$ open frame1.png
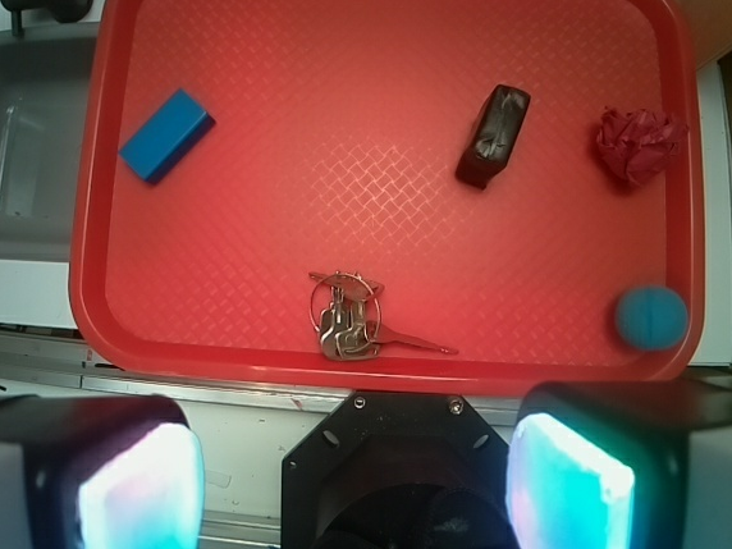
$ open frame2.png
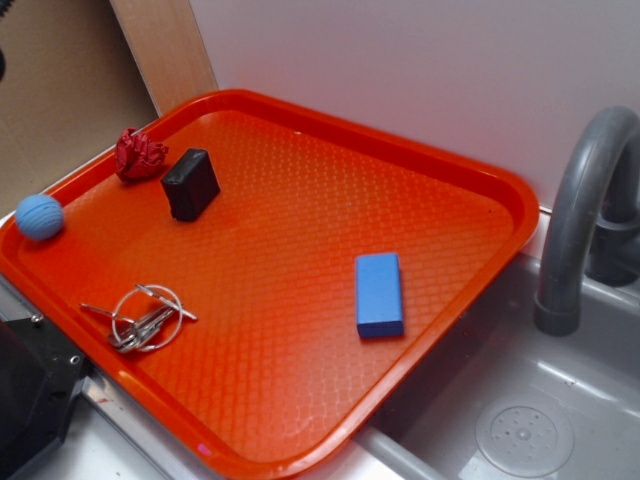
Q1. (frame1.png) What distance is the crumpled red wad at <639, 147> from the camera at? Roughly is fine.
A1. 252 millimeters

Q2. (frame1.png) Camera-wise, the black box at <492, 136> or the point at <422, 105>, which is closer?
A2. The black box at <492, 136>

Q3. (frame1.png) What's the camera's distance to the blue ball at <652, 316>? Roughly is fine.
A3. 261 millimeters

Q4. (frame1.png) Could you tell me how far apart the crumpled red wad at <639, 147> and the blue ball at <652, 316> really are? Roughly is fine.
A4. 104 millimeters

